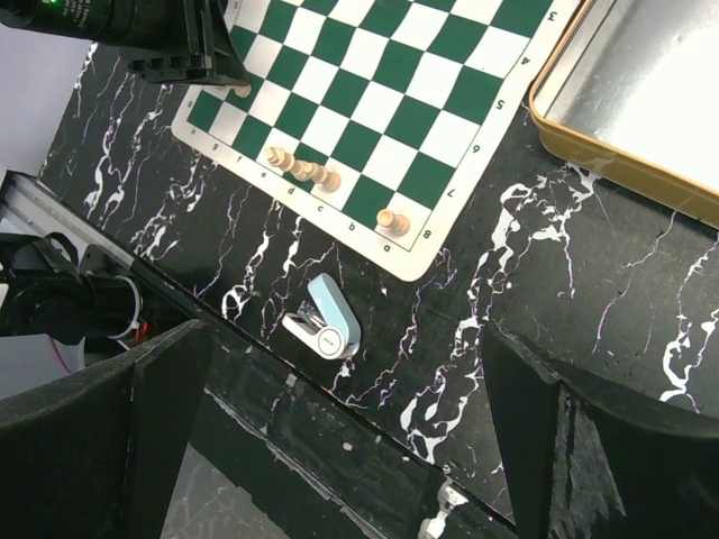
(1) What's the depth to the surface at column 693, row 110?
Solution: 12.1 inches
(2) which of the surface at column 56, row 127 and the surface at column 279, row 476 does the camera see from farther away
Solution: the surface at column 56, row 127
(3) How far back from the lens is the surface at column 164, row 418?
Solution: 4.5 inches
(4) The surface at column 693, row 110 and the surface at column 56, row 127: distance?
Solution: 27.8 inches
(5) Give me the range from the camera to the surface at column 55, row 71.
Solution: 24.8 inches
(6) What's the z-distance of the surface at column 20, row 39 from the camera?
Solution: 23.4 inches
